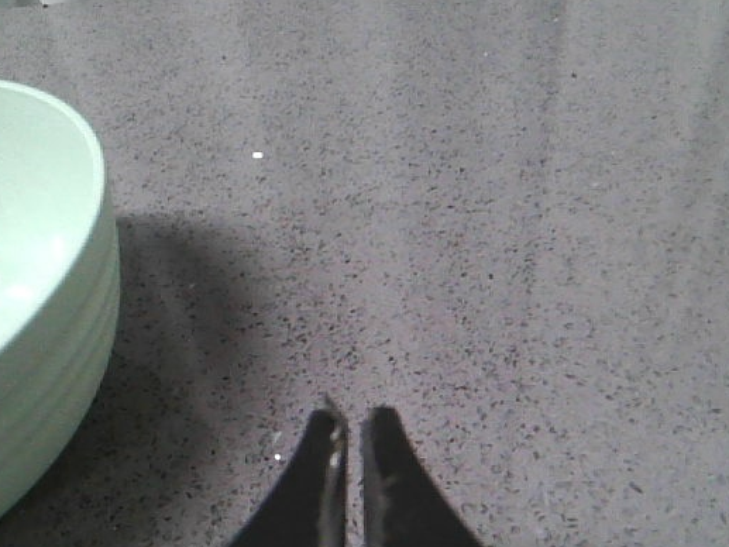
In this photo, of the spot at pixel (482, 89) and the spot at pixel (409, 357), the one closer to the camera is the spot at pixel (409, 357).
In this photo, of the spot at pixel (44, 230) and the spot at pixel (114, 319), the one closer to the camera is the spot at pixel (114, 319).
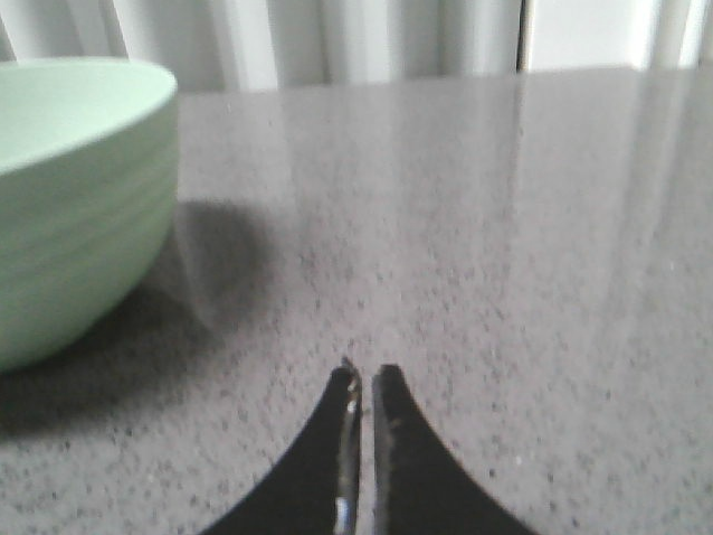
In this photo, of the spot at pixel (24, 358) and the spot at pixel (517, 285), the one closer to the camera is the spot at pixel (24, 358).
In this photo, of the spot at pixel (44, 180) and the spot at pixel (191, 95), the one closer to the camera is the spot at pixel (44, 180).
